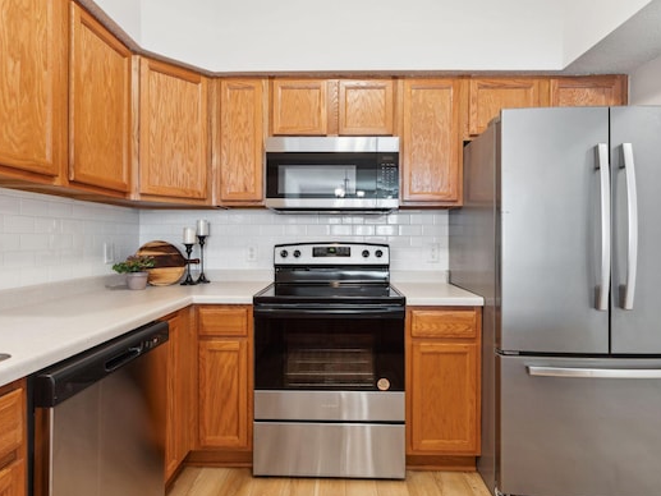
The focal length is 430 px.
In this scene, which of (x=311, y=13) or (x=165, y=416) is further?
(x=311, y=13)

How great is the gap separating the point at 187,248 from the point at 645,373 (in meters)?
2.41

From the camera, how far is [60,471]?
1.14 meters

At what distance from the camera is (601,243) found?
1804 millimetres

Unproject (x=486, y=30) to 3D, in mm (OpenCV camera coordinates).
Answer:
(857, -1198, 2372)

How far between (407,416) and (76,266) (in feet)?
6.01

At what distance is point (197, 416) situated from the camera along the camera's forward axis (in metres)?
2.19

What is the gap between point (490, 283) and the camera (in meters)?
2.03

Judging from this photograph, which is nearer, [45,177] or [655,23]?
[45,177]

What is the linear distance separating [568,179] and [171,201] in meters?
1.94

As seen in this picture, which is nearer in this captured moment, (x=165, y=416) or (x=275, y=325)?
(x=165, y=416)

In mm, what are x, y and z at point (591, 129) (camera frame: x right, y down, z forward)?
(1118, -508, 1857)

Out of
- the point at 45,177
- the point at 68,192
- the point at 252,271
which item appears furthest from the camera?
the point at 252,271

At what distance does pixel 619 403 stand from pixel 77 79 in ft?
8.61

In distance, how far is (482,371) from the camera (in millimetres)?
2152

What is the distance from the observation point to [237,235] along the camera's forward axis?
112 inches

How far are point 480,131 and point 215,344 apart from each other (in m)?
1.86

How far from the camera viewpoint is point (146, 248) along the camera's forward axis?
8.44 ft

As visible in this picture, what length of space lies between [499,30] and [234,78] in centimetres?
150

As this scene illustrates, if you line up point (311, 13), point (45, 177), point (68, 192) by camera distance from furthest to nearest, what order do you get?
point (311, 13) → point (68, 192) → point (45, 177)

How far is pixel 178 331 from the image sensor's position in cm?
201

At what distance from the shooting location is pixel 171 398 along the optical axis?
199 centimetres

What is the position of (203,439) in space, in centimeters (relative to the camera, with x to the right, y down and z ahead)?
(-64, 96, 220)
